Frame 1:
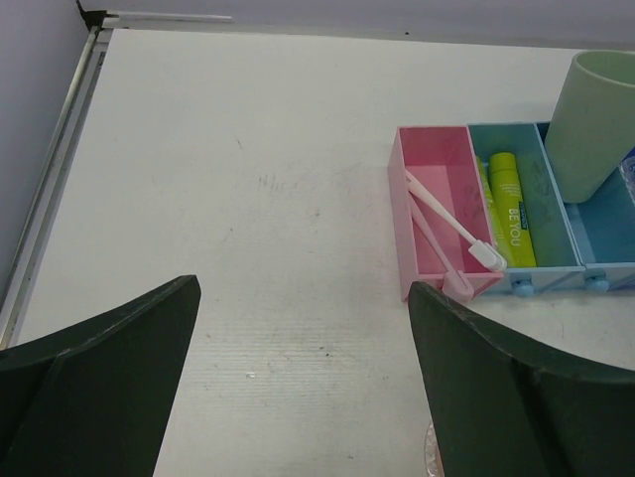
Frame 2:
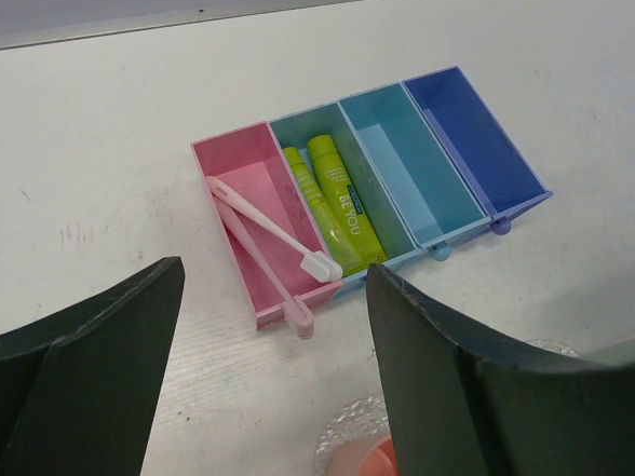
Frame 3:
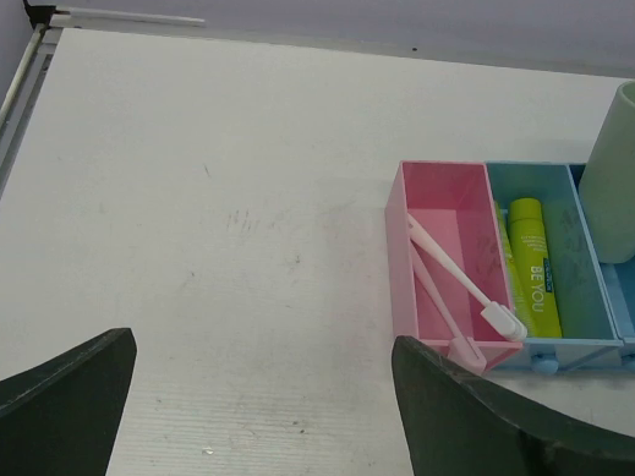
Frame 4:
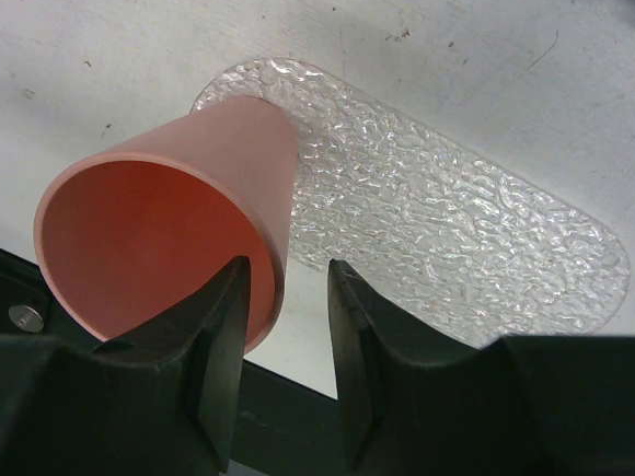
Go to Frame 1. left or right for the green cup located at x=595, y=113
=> For the green cup located at x=595, y=113, it's right.
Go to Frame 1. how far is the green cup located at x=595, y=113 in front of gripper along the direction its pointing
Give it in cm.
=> 21.8 cm more.
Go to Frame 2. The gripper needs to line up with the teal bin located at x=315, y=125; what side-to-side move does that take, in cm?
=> It's 3.0 cm to the right.
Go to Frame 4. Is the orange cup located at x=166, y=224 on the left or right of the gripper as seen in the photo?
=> Hmm, left.
